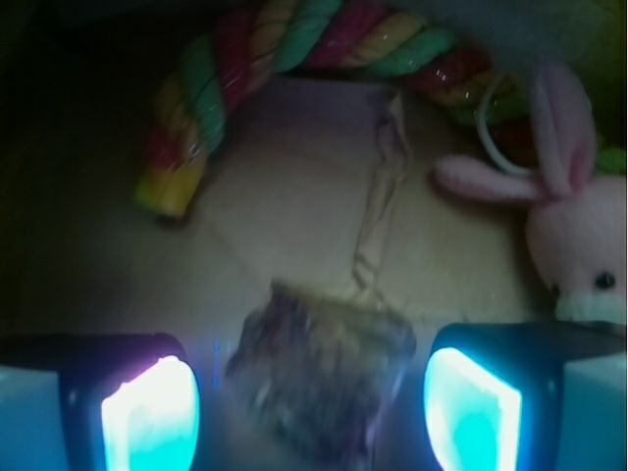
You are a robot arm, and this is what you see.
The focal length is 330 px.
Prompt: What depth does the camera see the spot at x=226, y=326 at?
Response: approx. 9.1 centimetres

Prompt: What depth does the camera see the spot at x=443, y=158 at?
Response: approx. 9.7 centimetres

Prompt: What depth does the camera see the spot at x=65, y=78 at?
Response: approx. 9.8 centimetres

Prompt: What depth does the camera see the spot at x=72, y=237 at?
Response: approx. 9.3 centimetres

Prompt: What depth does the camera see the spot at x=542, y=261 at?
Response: approx. 8.8 centimetres

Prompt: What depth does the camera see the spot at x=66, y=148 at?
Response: approx. 9.6 centimetres

